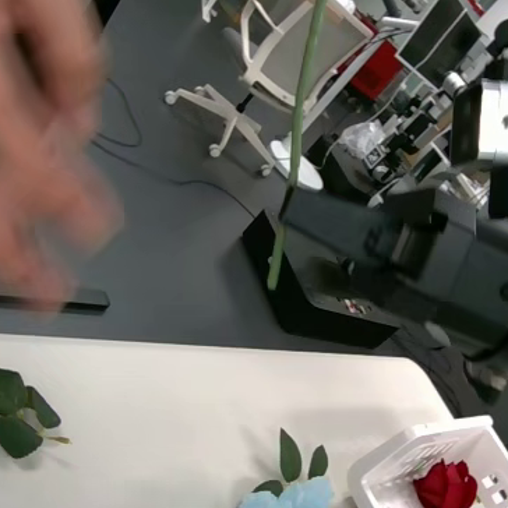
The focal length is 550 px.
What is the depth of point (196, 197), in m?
2.596
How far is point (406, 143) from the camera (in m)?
2.517
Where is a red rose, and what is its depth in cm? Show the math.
Location: (444, 494)
Endpoints: (423, 505), (475, 479)
Span in the image = √((475 - 423)² + (505 - 479)²) = 58 px
Actual span ≈ 8.0 cm
Distance from the camera = focal length · actual span / span in the image = 550 · 8.0 / 58 = 75.9 cm
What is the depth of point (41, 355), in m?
0.506
